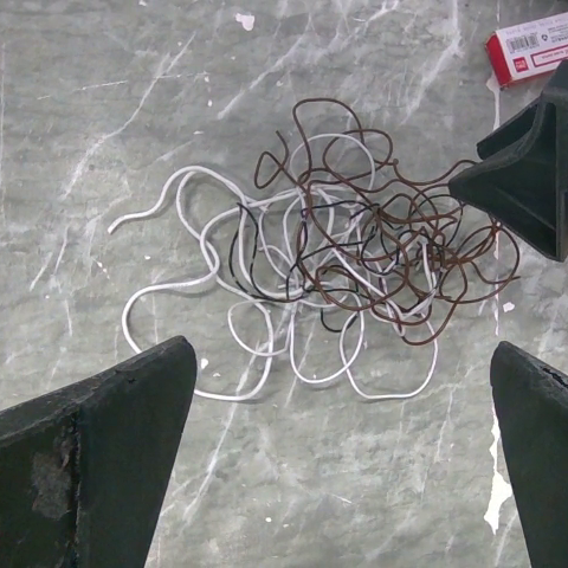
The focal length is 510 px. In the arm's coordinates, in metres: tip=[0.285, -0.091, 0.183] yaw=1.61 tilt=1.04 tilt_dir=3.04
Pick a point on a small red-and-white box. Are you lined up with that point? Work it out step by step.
Small red-and-white box: pixel (531, 46)
Spot straight below the gripper: (284, 351)
Error right in the image ≈ 0.165 m
Error up in the image ≈ 0.217 m
Image right, in the arm's axes = (cos(yaw), sin(yaw)) = (cos(1.61), sin(1.61)) = (-0.039, 0.999)
Image up, in the arm's axes = (-sin(yaw), cos(yaw)) = (-0.999, -0.039)
Move = error right × image right + error up × image up = 0.165 × (-0.039, 0.999) + 0.217 × (-0.999, -0.039) = (-0.223, 0.156) m
New position = tip + move = (0.285, -0.091) + (-0.223, 0.156) = (0.062, 0.065) m
Length of the move = √((-0.223)² + 0.156²) = 0.272 m
Lined up (within 0.02 m)? 0.272 ≥ 0.02, so no
